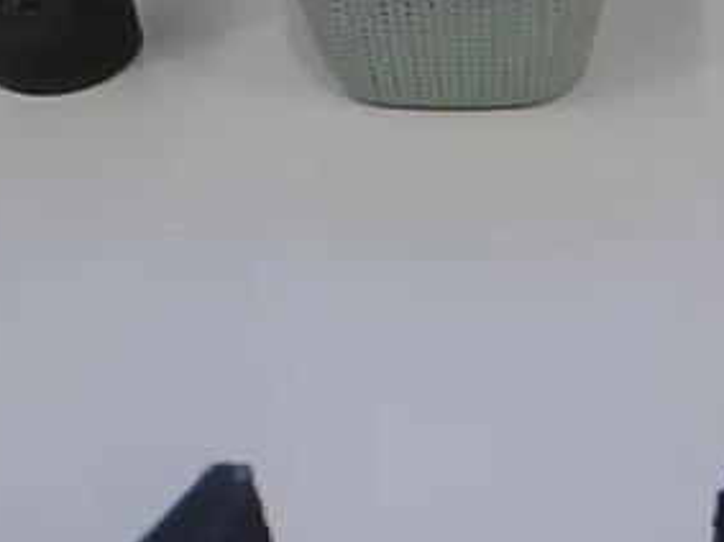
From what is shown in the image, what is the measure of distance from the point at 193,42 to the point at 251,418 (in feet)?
0.81

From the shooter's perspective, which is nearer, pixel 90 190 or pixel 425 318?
pixel 425 318

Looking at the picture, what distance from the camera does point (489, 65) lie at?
56.8 centimetres

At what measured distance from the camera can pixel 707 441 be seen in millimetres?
456

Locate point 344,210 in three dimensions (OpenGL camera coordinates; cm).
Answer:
(-0.8, 2.7, -56.0)

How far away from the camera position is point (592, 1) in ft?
1.81

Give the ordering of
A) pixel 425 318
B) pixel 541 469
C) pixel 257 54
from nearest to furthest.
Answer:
1. pixel 541 469
2. pixel 425 318
3. pixel 257 54

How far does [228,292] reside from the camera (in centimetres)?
53.3

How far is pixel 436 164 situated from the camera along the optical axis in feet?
1.89

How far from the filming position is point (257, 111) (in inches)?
24.19

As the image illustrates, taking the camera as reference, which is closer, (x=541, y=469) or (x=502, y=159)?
(x=541, y=469)

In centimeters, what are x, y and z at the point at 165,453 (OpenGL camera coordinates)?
(-7.2, -6.8, -47.9)

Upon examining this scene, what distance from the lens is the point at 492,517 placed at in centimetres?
44.5

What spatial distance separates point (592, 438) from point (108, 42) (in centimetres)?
32.1

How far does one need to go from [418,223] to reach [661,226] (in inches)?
4.18

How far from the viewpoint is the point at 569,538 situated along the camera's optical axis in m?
0.44

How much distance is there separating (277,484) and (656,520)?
0.14 meters

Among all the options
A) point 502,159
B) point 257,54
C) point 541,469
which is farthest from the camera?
point 257,54

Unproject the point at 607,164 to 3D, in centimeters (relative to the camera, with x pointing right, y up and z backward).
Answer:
(11.2, 4.9, -56.4)

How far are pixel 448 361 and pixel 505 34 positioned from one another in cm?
15.5

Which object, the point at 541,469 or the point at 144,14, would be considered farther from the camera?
the point at 144,14

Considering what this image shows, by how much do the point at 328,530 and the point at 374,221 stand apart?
0.510 feet

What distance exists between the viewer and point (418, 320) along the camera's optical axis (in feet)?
1.68
